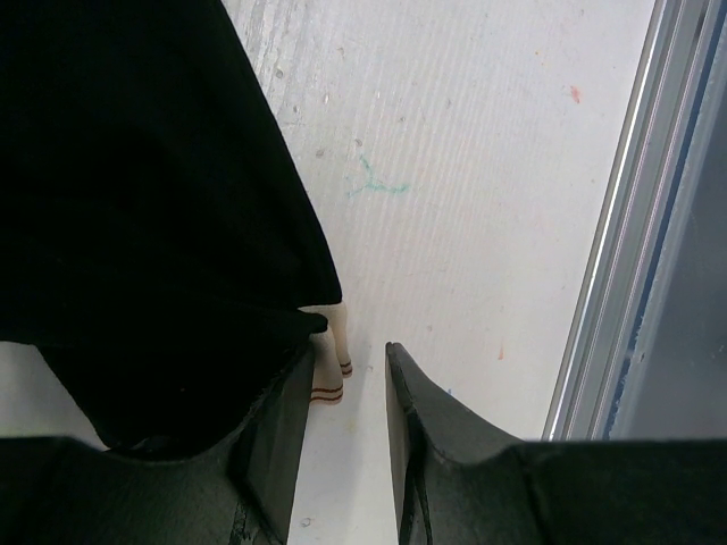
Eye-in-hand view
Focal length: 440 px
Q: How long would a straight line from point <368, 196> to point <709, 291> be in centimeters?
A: 31.8 centimetres.
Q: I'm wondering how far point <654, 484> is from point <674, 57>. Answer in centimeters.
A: 30.3 centimetres.
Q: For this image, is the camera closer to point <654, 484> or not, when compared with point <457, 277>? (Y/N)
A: Y.
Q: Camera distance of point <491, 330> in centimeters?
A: 21.1 centimetres.
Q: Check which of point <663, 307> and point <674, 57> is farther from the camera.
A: Point <663, 307>.
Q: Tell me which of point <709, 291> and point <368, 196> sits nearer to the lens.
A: Point <368, 196>.
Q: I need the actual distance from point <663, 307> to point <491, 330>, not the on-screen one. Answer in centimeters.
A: 16.7 centimetres.
